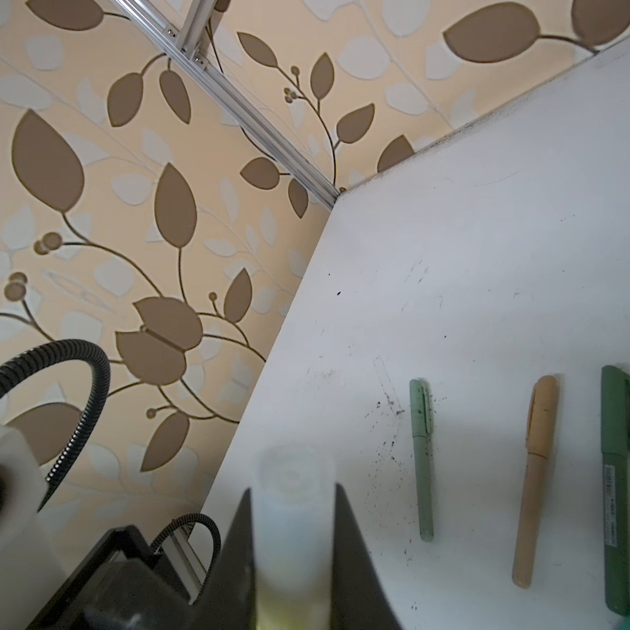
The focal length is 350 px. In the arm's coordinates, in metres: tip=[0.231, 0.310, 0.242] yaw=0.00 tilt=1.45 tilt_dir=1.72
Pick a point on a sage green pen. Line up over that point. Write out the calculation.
Sage green pen: at (422, 463)
Spot straight below the gripper: below the picture
Offset right in the picture ≈ -0.075 m
Offset up in the picture ≈ 0.132 m
Picture right, in the arm's axes = (cos(yaw), sin(yaw)) = (cos(0.00), sin(0.00)) = (1.000, 0.000)
Picture up, in the arm's axes = (-sin(yaw), cos(yaw)) = (0.000, 1.000)
Move = offset right × picture right + offset up × picture up = -0.075 × (1.000, 0.000) + 0.132 × (0.000, 1.000) = (-0.075, 0.132) m
Target = tip + move = (0.231, 0.310) + (-0.075, 0.132) = (0.156, 0.442) m
Distance to move = √((-0.075)² + 0.132²) = 0.152 m
Lined up already (within 0.02 m)? 0.152 ≥ 0.02, so no
